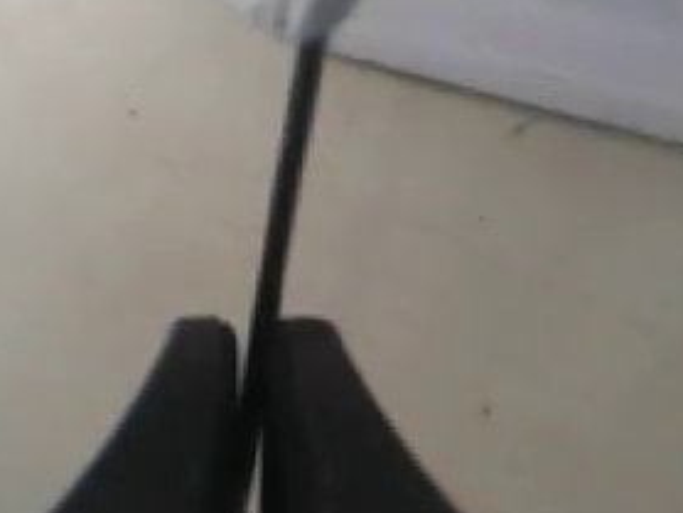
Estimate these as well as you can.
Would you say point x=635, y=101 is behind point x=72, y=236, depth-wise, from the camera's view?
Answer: no
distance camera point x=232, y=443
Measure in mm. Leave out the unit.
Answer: 96
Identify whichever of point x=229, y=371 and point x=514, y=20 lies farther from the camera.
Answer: point x=514, y=20
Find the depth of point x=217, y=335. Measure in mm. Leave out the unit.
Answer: 113
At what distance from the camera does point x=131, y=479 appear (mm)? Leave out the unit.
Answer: 88
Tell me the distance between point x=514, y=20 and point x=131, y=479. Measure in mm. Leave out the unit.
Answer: 144
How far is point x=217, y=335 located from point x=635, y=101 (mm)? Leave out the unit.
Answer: 113
